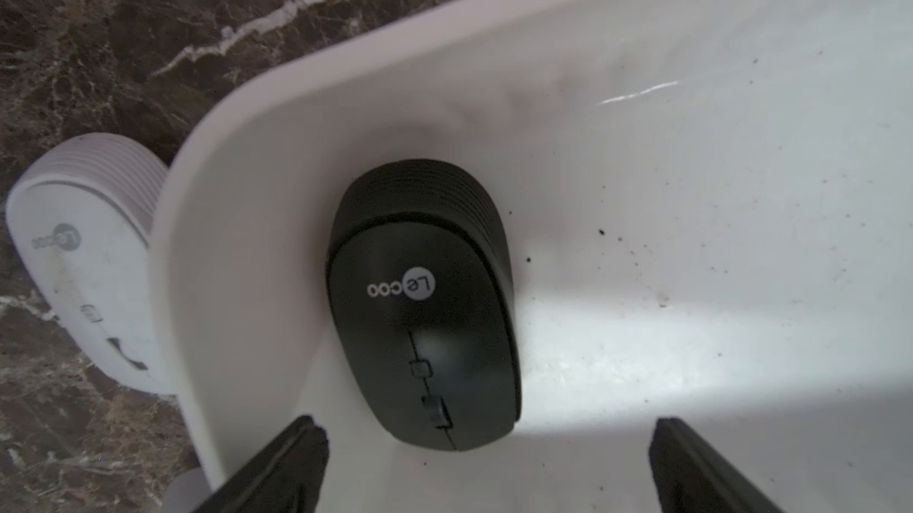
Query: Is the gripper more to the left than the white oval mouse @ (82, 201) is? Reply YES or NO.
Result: NO
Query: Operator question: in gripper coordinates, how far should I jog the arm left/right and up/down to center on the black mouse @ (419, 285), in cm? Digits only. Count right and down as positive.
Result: [-2.0, -2.5]
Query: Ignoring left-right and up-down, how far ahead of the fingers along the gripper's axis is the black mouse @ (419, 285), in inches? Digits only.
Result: 1.0
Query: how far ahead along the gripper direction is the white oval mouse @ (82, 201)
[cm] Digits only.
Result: 4.9
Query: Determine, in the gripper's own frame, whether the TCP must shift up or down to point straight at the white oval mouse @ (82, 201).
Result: up
